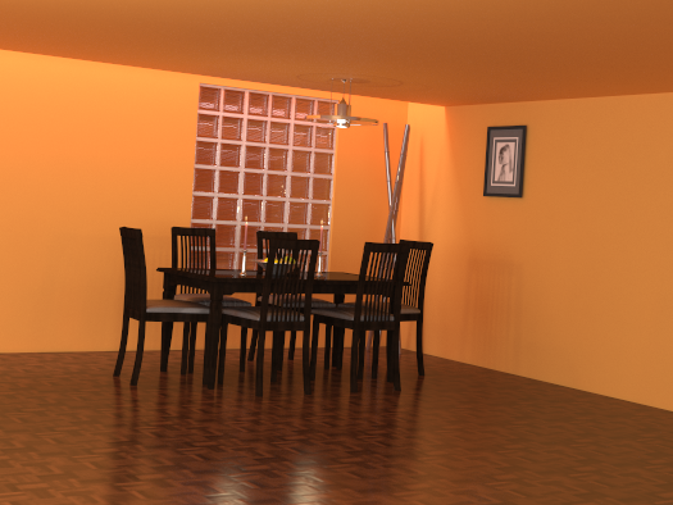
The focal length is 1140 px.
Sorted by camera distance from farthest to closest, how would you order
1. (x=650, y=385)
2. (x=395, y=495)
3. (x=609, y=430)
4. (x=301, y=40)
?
(x=650, y=385) → (x=609, y=430) → (x=301, y=40) → (x=395, y=495)

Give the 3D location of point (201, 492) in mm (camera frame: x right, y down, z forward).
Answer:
(-447, 797, 3812)

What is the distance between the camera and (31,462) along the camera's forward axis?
4082 millimetres

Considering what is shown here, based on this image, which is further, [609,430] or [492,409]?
[492,409]

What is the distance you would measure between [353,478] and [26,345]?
3231 millimetres

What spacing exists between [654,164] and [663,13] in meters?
2.47

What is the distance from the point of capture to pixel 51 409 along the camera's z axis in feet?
16.6

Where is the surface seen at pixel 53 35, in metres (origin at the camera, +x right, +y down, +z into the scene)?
(-1.36, -1.04, 5.42)

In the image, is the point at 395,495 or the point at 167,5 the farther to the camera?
the point at 167,5

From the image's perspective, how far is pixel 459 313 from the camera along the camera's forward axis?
25.0 feet

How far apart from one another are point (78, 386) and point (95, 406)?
55 centimetres

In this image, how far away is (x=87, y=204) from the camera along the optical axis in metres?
6.90

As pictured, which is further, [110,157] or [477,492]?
[110,157]

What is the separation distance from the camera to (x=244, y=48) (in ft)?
17.9

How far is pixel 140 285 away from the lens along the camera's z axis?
586 cm

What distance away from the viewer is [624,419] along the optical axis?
227 inches

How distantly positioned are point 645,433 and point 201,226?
3.19m

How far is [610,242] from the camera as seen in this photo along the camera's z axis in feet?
21.4

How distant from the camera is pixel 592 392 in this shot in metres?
6.60

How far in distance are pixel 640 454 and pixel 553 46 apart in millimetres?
1782

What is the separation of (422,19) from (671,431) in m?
2.47

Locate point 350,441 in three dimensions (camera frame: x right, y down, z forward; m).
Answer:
(0.06, 0.79, 4.79)

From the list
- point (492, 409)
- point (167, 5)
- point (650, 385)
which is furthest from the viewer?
point (650, 385)
